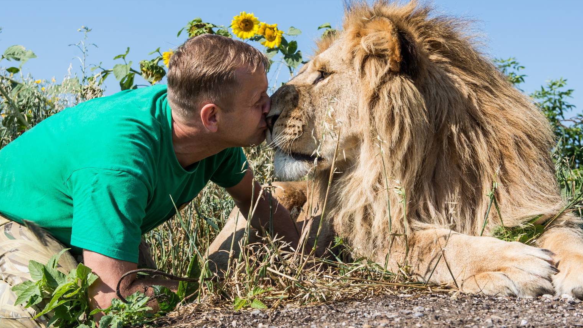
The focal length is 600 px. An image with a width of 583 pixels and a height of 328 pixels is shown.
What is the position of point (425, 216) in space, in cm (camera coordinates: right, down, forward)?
(71, 28, 323)

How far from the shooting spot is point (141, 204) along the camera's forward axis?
279 centimetres

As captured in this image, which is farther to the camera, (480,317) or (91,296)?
(91,296)

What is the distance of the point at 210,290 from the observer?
8.59ft

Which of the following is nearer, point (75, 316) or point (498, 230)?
point (75, 316)

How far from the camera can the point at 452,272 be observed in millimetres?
2743

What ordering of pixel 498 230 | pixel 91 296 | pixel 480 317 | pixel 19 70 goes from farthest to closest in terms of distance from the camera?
pixel 19 70
pixel 498 230
pixel 91 296
pixel 480 317

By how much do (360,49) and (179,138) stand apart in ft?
3.61

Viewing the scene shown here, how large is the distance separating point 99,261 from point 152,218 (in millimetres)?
876

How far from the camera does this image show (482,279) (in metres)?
2.59

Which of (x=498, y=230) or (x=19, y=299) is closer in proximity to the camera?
(x=19, y=299)

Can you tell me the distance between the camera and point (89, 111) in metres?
3.15

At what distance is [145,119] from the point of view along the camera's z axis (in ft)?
10.2

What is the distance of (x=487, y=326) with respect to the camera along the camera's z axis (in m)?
2.00

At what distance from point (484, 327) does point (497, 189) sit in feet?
4.43

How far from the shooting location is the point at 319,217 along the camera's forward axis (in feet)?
12.4

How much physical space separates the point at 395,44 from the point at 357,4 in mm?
592

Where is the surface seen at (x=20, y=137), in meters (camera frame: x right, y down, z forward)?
(-1.57, -0.16, 3.42)

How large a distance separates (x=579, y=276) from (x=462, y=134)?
0.98 m

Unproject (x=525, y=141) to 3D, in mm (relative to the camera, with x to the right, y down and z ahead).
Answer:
(1252, -119, 3289)

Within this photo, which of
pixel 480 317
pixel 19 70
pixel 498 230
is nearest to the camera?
pixel 480 317

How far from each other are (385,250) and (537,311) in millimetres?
992

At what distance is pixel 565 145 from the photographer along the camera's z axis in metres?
6.38
